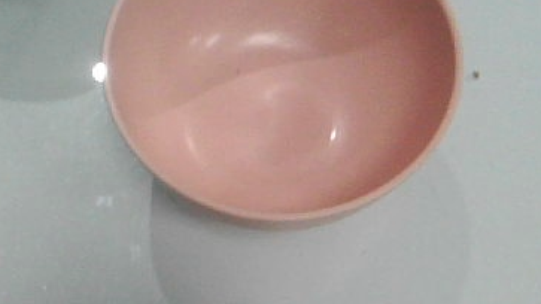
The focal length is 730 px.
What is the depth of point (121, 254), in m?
0.316
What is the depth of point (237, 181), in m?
0.314
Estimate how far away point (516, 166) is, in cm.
32.4
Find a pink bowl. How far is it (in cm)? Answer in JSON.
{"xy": [282, 49], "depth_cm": 33.5}
